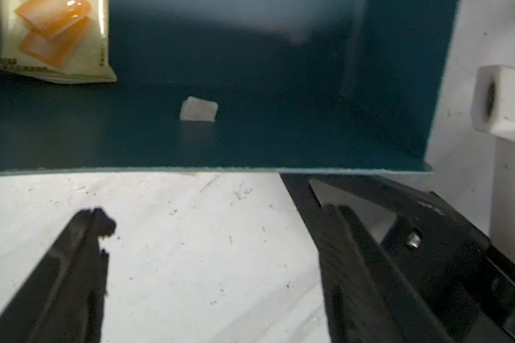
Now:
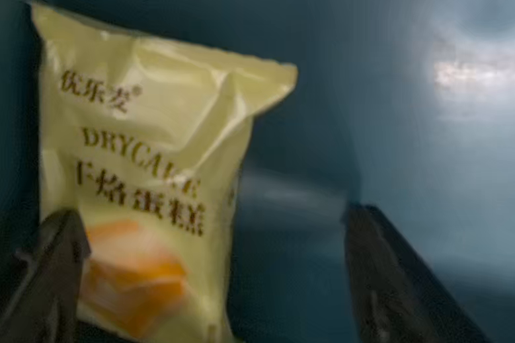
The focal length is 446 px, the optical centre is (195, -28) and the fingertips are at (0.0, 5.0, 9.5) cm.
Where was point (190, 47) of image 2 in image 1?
out of view
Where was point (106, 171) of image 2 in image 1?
out of view
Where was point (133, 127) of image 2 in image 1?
out of view
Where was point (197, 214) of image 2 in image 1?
out of view
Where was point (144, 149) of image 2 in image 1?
out of view
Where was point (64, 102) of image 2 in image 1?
out of view
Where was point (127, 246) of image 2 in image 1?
[56, 3]
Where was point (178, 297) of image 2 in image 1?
[85, 28]
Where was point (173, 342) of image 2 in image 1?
[80, 63]
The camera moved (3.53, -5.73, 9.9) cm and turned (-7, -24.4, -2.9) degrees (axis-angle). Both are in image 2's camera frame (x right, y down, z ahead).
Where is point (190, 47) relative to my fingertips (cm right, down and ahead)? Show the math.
In image 1: out of view, so can't triangulate
Estimated depth ~ 7.7 cm
Right of the camera = (x - centre x) * depth / focal length = (190 - 195) * 7.7 / 446 = -0.1 cm
Down from the camera = (y - centre y) * depth / focal length = (47 - (-28)) * 7.7 / 446 = 1.3 cm
Offset = (right, down, depth) - fingertips = (-0.1, 1.3, 7.7) - (0.0, 5.0, 9.5) = (-0.1, -3.7, -1.8) cm
Would closing now pinch that exact spot? no
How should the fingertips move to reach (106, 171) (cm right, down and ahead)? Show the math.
In image 1: out of view, so can't triangulate
Estimated depth ~ 8.4 cm
Right of the camera ~ -1.7 cm
Down from the camera ~ 3.5 cm
Offset = (right, down, depth) - fingertips = (-1.7, 3.5, 8.4) - (0.0, 5.0, 9.5) = (-1.7, -1.5, -1.1) cm
Would closing now pinch that exact spot? no
